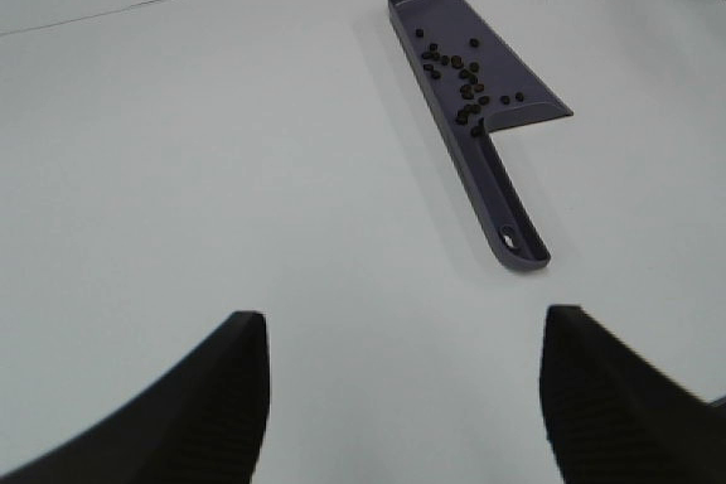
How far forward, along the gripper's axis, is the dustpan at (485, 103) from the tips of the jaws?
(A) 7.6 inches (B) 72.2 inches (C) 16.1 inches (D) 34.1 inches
(C)
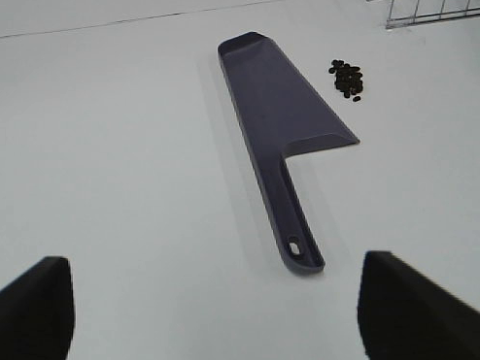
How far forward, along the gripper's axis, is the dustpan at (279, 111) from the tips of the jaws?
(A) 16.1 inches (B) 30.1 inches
(A)
